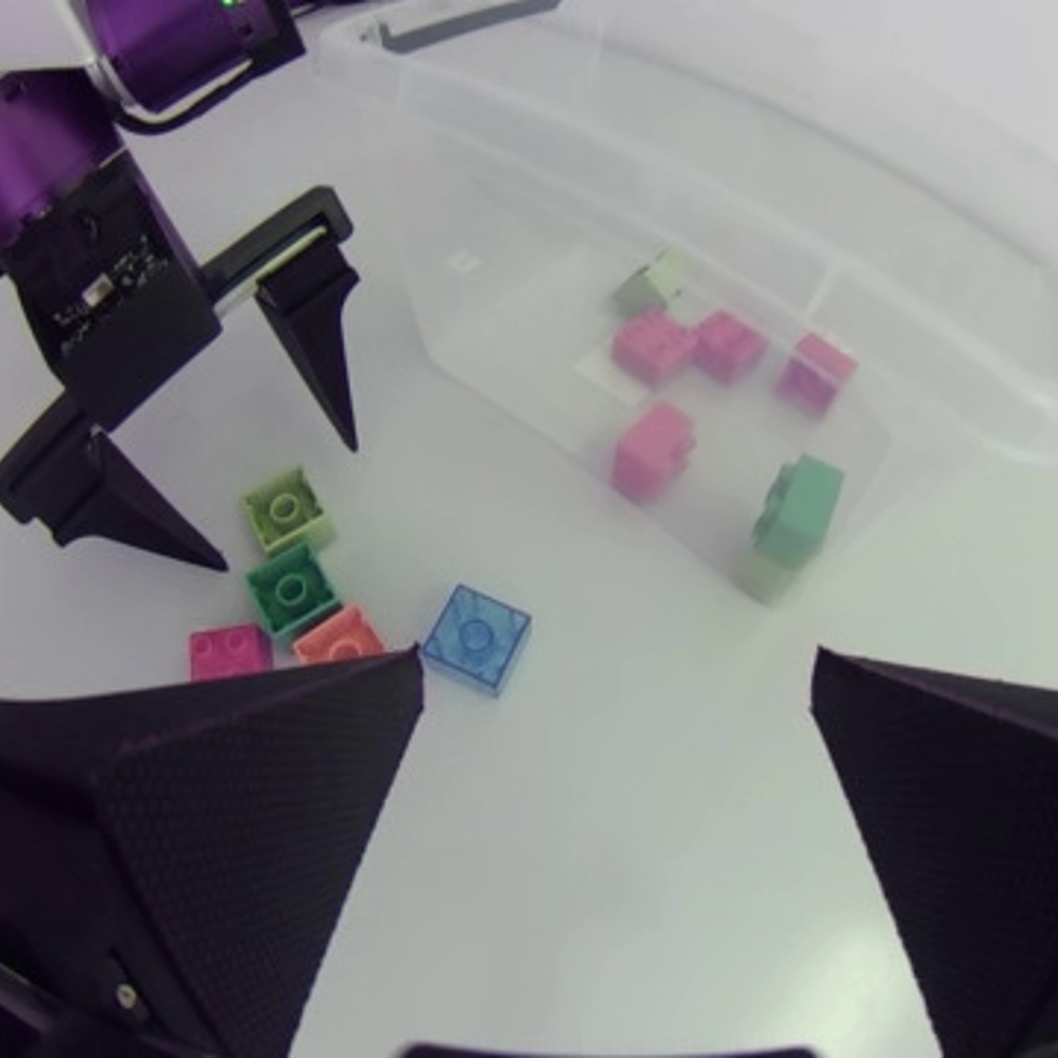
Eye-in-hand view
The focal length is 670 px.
Treating the picture as a map oriented with north at the top, which is further south: the pink brick seen at <656, 445> or the blue brick seen at <471, 648>?
Options: the blue brick | the pink brick
Answer: the blue brick
If the blue brick seen at <471, 648> were pushed toward the left edge of the photo, would it get horizontally farther from the pink brick seen at <656, 445>?
Options: no | yes
Answer: yes
If the pink brick seen at <656, 445> is tapped gently on its right side as the camera sees it, so it shifts a bit, are the blue brick seen at <471, 648> and the pink brick seen at <656, 445> further apart or closer together afterwards?
Options: closer together | further apart
Answer: closer together
